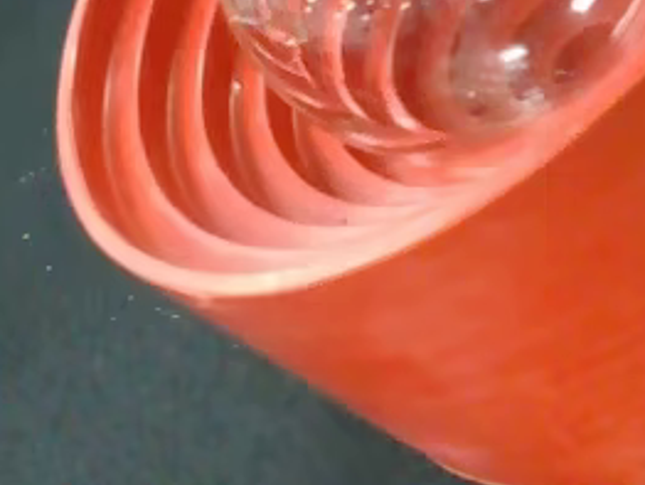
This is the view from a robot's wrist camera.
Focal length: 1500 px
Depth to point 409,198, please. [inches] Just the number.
5.9
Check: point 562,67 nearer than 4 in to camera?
nope
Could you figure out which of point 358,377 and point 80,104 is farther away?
point 80,104
